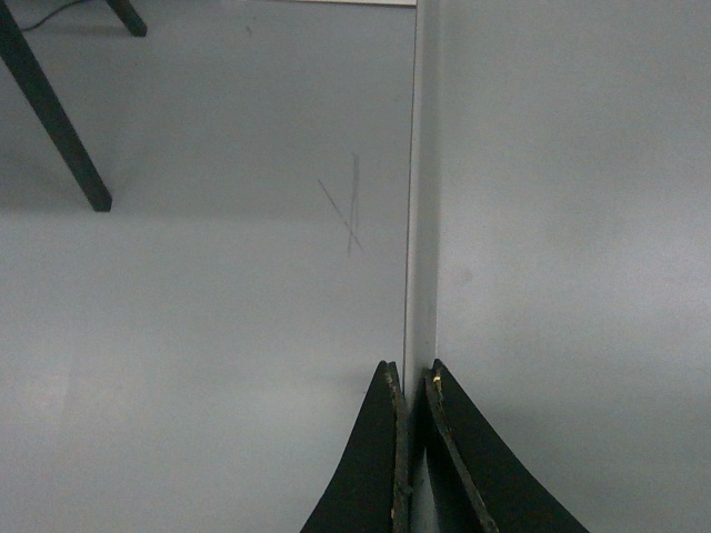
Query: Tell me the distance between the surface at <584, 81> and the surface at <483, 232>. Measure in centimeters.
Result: 5.6 centimeters.
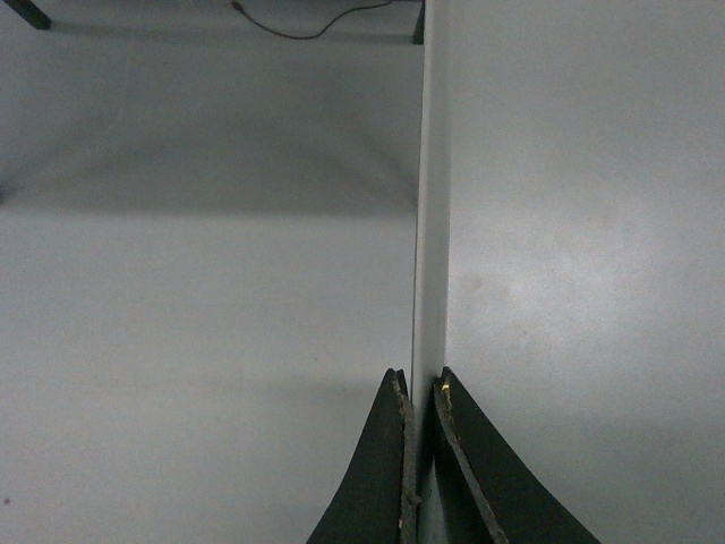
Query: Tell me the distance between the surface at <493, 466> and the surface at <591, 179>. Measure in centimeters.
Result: 8.3 centimeters.
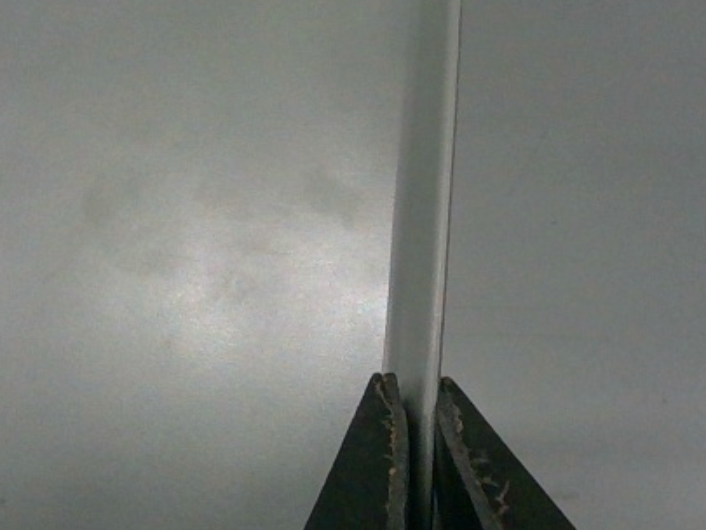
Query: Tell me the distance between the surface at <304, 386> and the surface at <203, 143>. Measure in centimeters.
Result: 4.8 centimeters.
